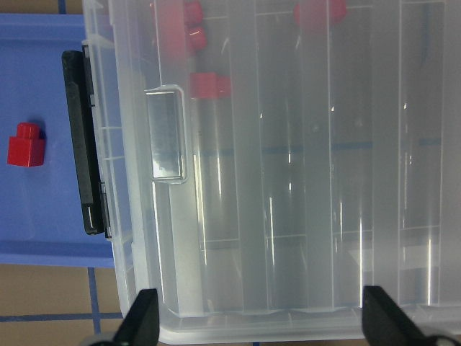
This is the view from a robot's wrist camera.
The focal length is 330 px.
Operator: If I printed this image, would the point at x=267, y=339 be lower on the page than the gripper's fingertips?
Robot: yes
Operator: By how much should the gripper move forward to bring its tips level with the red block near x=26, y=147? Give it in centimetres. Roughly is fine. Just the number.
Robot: 28
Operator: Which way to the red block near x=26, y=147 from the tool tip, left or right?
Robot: left
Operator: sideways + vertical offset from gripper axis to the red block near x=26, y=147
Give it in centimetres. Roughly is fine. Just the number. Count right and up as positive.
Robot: (-28, 6)
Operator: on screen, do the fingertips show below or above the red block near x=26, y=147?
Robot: below
